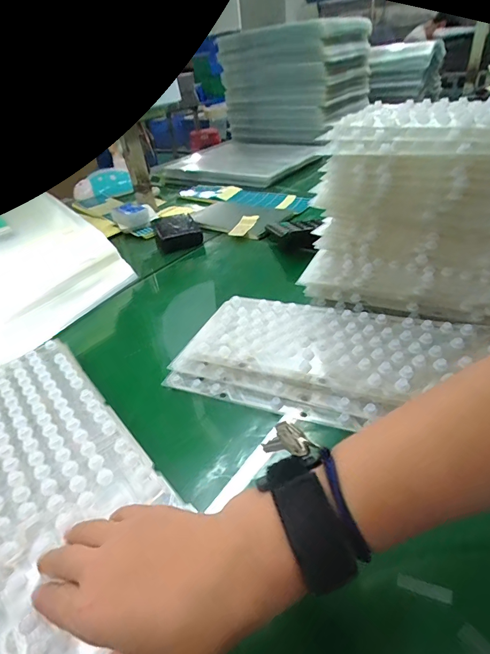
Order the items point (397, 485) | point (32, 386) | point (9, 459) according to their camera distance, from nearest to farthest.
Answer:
point (397, 485) < point (9, 459) < point (32, 386)

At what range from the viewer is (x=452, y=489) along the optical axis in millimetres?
165

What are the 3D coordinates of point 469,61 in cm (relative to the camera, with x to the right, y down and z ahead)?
(80.0, -94.7, 136.3)

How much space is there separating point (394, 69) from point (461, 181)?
1.005m

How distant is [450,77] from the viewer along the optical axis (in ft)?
4.743

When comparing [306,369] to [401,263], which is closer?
[306,369]

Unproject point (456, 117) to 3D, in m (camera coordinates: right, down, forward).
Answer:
(0.198, -0.197, 0.359)

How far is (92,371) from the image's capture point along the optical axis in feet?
3.284

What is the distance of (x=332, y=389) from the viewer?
369 mm

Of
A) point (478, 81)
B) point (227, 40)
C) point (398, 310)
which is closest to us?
point (398, 310)

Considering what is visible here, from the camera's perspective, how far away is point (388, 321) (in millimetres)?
425

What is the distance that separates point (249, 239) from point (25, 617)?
0.600 meters

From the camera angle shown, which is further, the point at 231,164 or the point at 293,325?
the point at 231,164

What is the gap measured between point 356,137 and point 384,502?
13.63 inches

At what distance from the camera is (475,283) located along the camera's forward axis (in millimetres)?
401

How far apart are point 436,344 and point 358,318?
86 millimetres

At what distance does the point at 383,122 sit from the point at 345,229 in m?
0.116

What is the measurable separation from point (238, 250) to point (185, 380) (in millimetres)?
389

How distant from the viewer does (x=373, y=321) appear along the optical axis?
0.426m

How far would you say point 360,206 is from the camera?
1.316ft

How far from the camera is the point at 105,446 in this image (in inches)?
13.16

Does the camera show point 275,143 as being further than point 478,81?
No

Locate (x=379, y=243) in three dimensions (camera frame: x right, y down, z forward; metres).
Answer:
(0.156, -0.097, 0.443)
